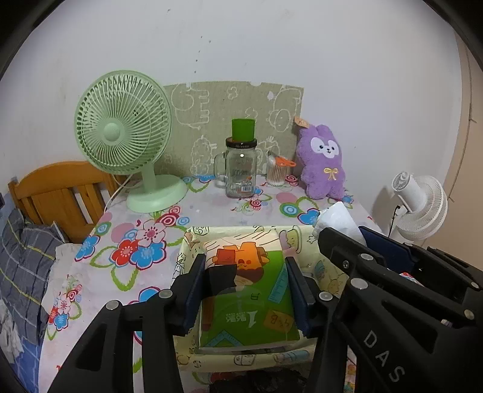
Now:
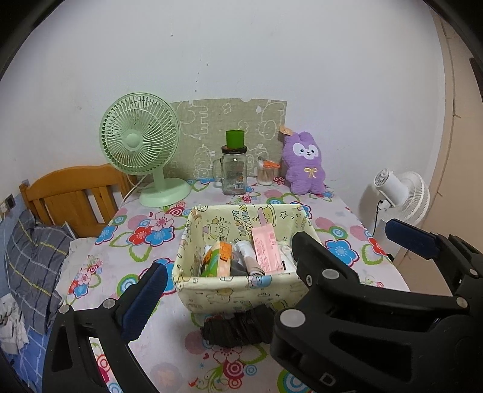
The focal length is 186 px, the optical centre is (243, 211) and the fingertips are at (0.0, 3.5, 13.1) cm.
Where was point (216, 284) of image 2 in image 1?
[229, 368]
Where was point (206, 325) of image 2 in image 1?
[211, 387]
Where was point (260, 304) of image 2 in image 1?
[284, 368]
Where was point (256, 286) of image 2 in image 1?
[286, 363]
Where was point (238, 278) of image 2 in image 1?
[261, 359]
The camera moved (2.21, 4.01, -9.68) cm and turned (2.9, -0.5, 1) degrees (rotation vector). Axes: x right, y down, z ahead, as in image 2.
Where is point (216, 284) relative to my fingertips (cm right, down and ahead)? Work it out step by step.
Same point in image 1: (229, 368)
Lens distortion: too large to triangulate
Depth ≈ 19.1 cm
Right of the camera ≈ -2.9 cm
Down from the camera ≈ 8.0 cm
Offset = (right, down, depth) - fingertips = (-2.9, 8.0, 19.1) - (0.0, 3.5, 13.1) = (-2.9, 4.5, 6.0) cm
Is that point where the fingertips would close? no
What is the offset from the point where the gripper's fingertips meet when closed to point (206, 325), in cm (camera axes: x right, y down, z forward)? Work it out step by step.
Same point in image 1: (211, 387)
Lens distortion: too large to triangulate
Depth ≈ 21.2 cm
Right of the camera ≈ -5.0 cm
Down from the camera ≈ 15.3 cm
Offset = (right, down, depth) - fingertips = (-5.0, 15.3, 21.2) - (0.0, 3.5, 13.1) = (-5.0, 11.8, 8.1) cm
Is that point where the fingertips would close? no
